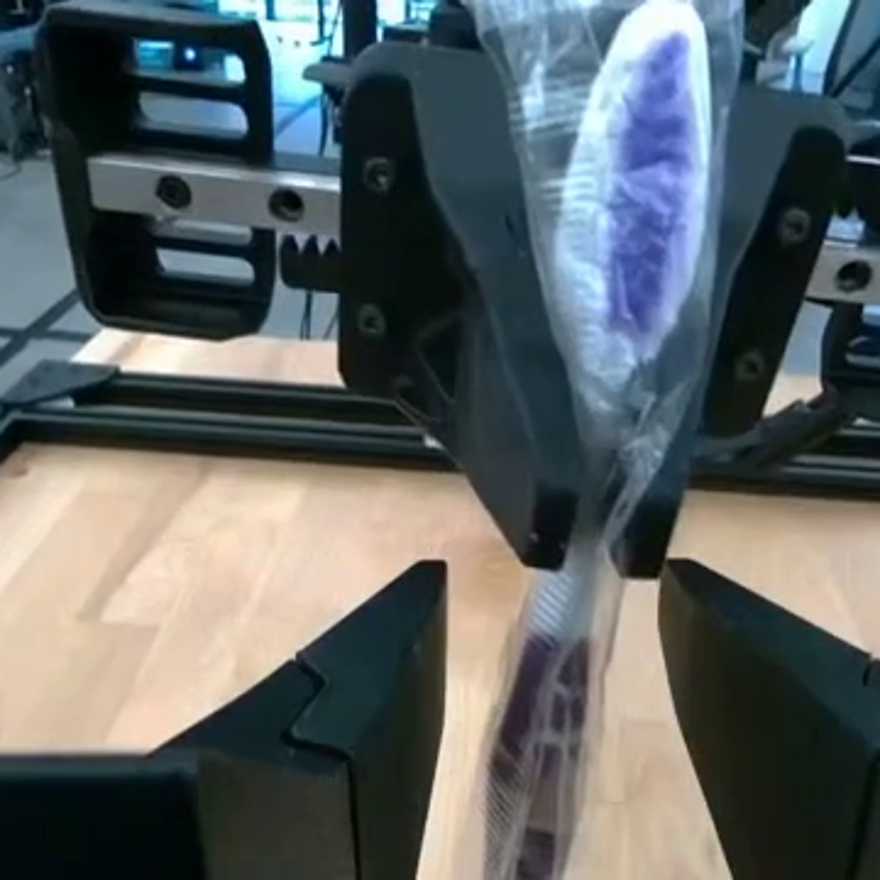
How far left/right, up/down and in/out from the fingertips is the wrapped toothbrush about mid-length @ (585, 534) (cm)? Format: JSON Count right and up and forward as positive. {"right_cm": 0.1, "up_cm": 1.8, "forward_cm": -2.1}
